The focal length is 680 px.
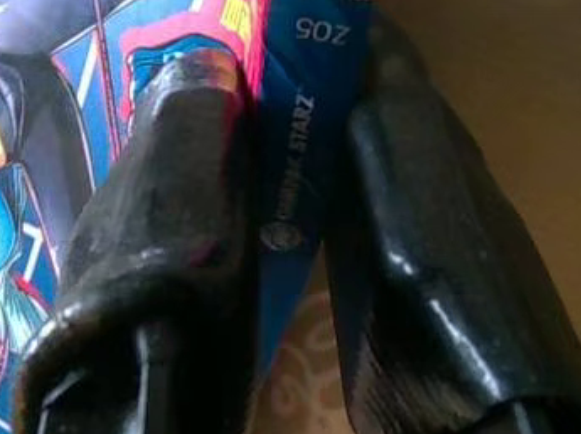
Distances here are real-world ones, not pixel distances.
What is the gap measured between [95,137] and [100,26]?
2.3 cm

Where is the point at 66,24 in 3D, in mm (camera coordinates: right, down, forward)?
(-48, -41, 138)

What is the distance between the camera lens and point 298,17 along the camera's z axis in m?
0.06

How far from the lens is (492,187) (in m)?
0.06

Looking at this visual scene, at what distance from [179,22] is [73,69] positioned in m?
0.04

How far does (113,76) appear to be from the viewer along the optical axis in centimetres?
12.6

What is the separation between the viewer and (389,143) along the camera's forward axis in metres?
0.06

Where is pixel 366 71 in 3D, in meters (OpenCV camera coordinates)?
(0.008, -0.015, 0.070)

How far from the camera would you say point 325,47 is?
66 millimetres

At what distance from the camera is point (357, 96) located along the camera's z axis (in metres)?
0.07

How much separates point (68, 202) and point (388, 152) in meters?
0.10

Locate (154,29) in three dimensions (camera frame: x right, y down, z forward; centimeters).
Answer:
(-2.4, -3.2, 11.2)

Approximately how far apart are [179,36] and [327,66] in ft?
0.15

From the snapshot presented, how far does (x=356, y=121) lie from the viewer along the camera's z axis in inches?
2.64

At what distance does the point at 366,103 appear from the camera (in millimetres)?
68

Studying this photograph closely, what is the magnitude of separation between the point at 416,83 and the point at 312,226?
20 millimetres

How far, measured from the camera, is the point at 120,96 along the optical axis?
0.13 meters
